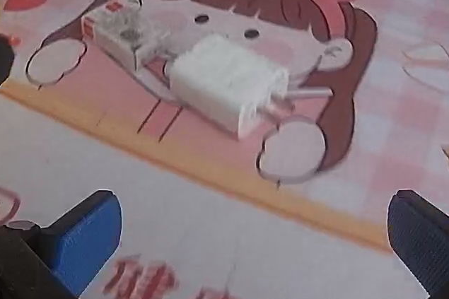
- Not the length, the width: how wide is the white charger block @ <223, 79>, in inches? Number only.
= 2.1
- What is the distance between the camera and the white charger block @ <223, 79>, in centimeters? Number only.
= 27.7
